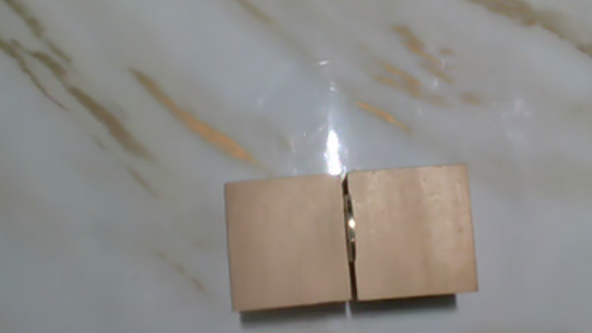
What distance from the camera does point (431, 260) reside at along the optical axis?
274mm

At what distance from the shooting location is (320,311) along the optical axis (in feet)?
1.046

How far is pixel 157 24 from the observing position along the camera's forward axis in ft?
1.123

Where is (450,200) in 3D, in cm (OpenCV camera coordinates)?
(6.0, 1.3, 27.7)

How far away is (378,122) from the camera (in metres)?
0.332

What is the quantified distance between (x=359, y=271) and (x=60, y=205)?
0.144 m

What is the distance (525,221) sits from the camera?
0.323 metres

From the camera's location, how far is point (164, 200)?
0.329 m

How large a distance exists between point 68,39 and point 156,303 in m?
0.129

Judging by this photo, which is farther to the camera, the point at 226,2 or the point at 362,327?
the point at 226,2

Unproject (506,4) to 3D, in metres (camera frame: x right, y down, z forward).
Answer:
(0.098, -0.075, 0.339)

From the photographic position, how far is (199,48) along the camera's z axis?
1.115ft

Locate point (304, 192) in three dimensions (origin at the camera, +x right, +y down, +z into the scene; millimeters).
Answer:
(3, 10, 279)

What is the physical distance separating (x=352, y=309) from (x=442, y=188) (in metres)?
0.076

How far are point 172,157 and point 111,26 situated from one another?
68 millimetres

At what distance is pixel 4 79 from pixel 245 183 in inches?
5.39

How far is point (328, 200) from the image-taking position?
278 millimetres

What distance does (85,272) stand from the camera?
32.4 cm

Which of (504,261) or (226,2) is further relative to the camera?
(226,2)

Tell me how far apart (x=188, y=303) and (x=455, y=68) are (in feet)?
0.533
